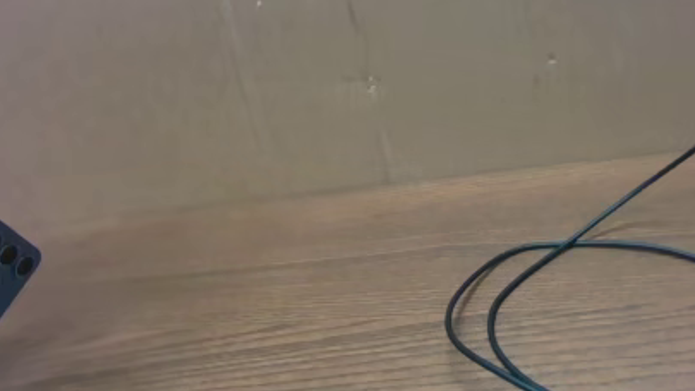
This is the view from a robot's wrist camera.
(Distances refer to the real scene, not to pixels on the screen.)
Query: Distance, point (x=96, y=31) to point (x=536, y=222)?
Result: 54.0 cm
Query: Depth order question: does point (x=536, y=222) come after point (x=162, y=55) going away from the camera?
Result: No
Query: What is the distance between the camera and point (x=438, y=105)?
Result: 60.5 cm
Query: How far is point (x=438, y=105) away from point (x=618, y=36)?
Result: 19.2 cm
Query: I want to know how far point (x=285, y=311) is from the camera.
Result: 46.9 cm
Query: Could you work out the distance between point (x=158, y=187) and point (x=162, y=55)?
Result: 17.4 cm
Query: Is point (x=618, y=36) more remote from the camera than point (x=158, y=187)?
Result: No
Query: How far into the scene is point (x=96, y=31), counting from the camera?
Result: 69.1 cm
